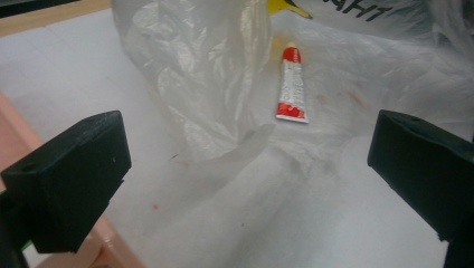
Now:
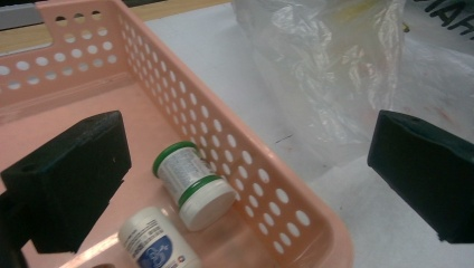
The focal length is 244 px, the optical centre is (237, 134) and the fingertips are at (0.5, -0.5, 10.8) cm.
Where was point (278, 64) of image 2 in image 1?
[146, 70]
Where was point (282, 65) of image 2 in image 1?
[149, 70]
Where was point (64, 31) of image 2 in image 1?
out of view
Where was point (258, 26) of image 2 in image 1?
[124, 28]
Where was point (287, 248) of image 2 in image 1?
out of view
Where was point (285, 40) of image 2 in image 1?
[151, 41]
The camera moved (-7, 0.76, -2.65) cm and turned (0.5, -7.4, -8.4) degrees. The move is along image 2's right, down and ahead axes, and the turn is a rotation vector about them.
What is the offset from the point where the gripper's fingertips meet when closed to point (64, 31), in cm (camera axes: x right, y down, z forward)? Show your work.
In image 1: out of view, so can't triangulate
Estimated depth ≈ 22.4 cm
Right of the camera ≈ -16.1 cm
Down from the camera ≈ -9.6 cm
From the fingertips = (right, down, depth) - fingertips = (-16.1, -9.6, 22.4) - (0.5, -0.5, 10.8) = (-16.6, -9.1, 11.6) cm
Between the fingers? no
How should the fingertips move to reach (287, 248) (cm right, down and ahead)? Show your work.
In image 1: out of view, so can't triangulate
Estimated depth ≈ 14.7 cm
Right of the camera = (x - centre x) · depth / focal length = (287 - 237) · 14.7 / 244 = 3.0 cm
Down from the camera = (y - centre y) · depth / focal length = (248 - 134) · 14.7 / 244 = 6.9 cm
From the fingertips = (right, down, depth) - fingertips = (3.0, 6.9, 14.7) - (0.5, -0.5, 10.8) = (2.5, 7.4, 3.9) cm
Between the fingers? no
